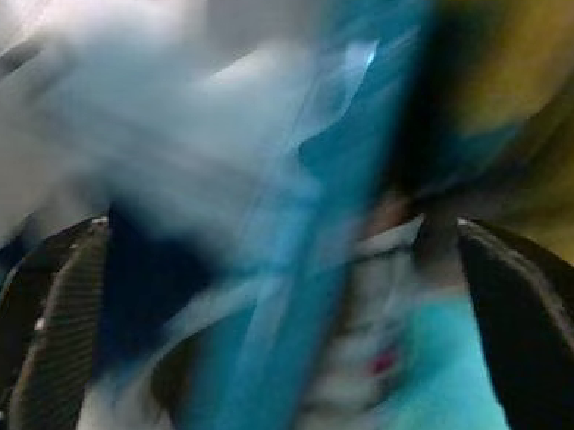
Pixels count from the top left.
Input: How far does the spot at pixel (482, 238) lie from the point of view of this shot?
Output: 10.7 cm.
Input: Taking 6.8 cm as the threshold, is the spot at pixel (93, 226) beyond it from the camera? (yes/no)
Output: Yes.
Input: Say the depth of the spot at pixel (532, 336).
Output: 9.0 cm.
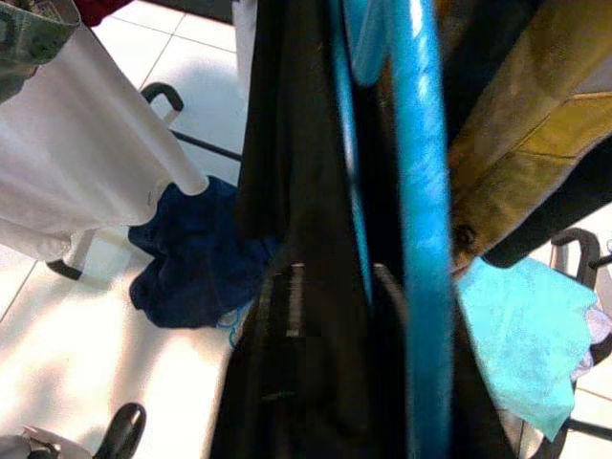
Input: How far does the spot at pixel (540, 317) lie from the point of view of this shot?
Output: 62.8 cm.
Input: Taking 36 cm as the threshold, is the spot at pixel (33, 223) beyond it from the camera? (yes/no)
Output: Yes.
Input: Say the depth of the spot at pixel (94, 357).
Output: 78.4 cm.
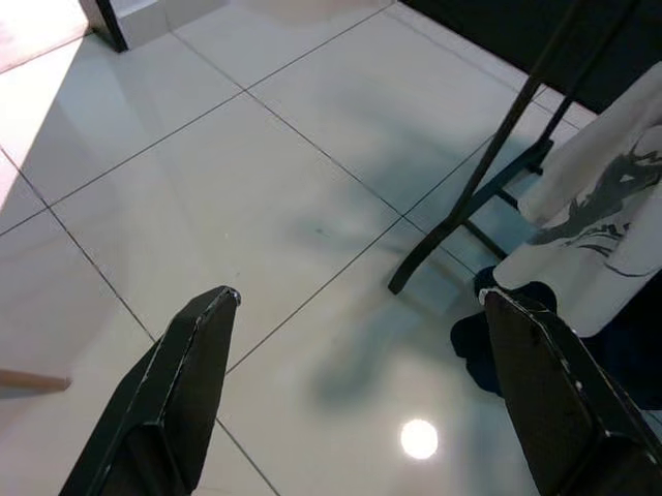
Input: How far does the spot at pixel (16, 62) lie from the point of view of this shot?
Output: 111.6 cm.
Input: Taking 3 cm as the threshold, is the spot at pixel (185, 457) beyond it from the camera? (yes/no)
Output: Yes.
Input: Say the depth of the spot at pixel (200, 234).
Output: 85.5 cm.
